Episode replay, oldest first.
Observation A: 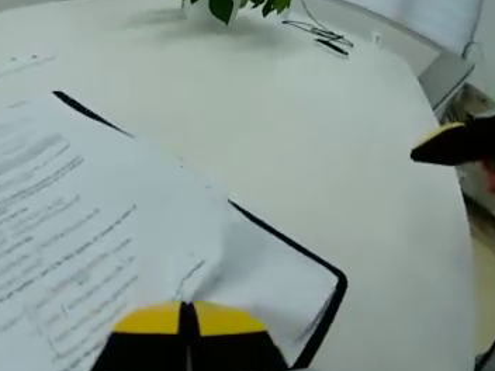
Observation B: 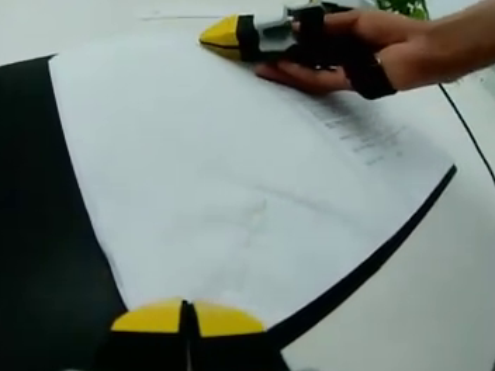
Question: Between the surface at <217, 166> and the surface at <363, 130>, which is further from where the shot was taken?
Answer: The surface at <363, 130>.

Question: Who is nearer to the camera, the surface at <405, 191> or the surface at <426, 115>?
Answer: The surface at <405, 191>.

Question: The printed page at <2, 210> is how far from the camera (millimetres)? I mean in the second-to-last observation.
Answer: Approximately 128 mm.

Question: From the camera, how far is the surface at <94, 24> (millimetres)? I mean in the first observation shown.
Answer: Approximately 498 mm.

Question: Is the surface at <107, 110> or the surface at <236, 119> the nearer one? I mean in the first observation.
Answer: The surface at <107, 110>.

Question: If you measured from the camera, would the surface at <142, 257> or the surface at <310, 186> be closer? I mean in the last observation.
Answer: The surface at <142, 257>.

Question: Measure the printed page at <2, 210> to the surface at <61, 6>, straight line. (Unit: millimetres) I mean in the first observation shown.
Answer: Approximately 873 mm.

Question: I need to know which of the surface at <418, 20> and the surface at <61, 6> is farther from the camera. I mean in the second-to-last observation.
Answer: The surface at <418, 20>.

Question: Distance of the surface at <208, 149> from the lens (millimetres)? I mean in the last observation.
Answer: Approximately 196 mm.

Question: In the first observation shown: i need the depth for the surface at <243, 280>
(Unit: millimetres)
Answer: Approximately 147 mm.

